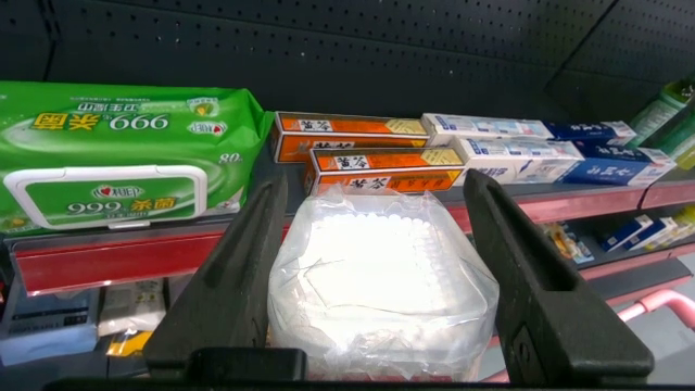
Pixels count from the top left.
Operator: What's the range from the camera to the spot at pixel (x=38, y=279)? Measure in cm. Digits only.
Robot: 28.0
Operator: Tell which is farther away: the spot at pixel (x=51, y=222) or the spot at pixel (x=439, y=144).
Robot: spot at pixel (x=439, y=144)
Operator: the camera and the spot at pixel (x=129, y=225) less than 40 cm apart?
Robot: Yes
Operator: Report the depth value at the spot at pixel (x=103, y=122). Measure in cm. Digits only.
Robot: 23.8
